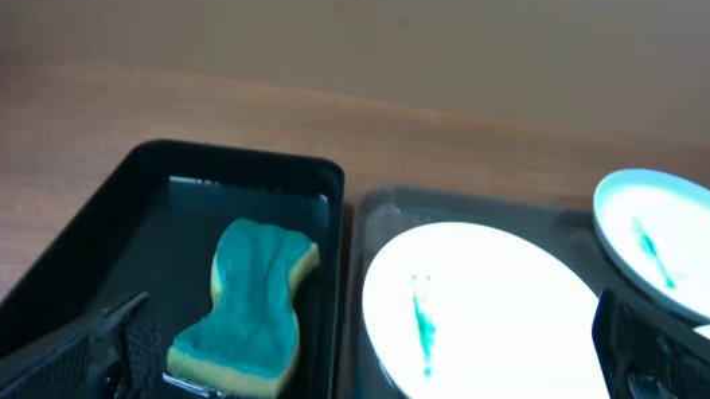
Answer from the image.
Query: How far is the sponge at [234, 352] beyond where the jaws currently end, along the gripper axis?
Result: 10.1cm
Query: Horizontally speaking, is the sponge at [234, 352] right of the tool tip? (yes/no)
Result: no
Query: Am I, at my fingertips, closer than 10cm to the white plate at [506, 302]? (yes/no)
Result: no
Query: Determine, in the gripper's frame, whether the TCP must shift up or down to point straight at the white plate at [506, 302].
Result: down
